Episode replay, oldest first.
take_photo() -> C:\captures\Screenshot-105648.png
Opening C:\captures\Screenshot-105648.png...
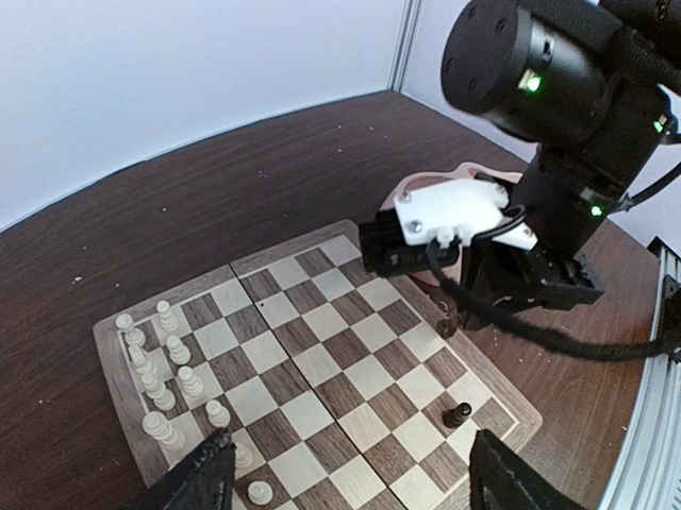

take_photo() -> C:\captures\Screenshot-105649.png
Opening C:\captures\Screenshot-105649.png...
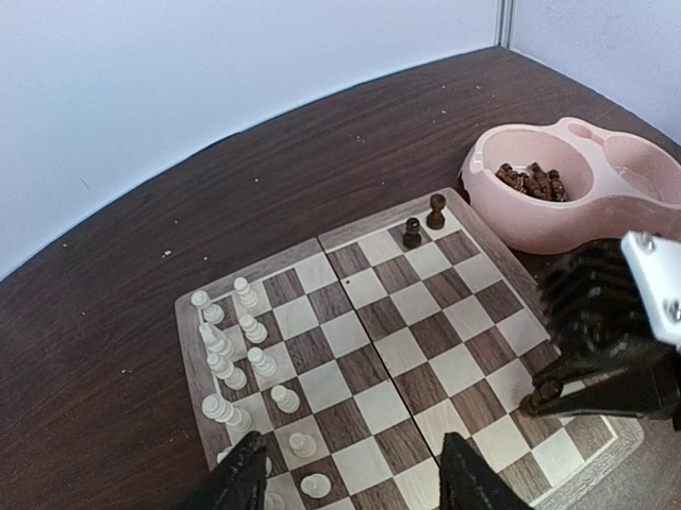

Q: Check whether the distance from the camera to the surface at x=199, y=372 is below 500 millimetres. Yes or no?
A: Yes.
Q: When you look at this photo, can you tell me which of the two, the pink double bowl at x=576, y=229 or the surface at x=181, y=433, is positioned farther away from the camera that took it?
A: The pink double bowl at x=576, y=229.
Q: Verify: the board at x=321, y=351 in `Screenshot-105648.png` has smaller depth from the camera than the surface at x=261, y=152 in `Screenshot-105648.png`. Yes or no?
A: Yes.
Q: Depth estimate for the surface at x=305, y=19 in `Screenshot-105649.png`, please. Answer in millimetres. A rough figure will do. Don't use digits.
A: Four hundred fifty-six millimetres.
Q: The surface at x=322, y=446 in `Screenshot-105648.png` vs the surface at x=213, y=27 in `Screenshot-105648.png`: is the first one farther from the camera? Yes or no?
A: No.
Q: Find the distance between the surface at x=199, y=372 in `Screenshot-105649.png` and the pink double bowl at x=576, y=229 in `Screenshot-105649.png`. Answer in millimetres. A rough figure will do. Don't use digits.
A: Three hundred fifty-three millimetres.
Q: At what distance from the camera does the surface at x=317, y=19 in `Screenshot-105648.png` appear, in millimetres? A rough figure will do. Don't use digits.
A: Five hundred fifty-eight millimetres.
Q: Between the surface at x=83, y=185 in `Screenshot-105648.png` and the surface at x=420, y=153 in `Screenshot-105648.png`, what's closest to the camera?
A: The surface at x=83, y=185 in `Screenshot-105648.png`.
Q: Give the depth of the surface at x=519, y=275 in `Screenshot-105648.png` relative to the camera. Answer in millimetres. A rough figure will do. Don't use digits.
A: One hundred ninety-seven millimetres.
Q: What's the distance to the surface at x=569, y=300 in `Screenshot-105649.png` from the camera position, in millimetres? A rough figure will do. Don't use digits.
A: Ninety-three millimetres.
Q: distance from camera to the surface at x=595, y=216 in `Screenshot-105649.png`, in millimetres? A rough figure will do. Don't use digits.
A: Two hundred eighty-eight millimetres.
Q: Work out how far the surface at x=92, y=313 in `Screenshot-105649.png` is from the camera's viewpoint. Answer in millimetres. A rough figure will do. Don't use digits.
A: Three hundred thirty millimetres.
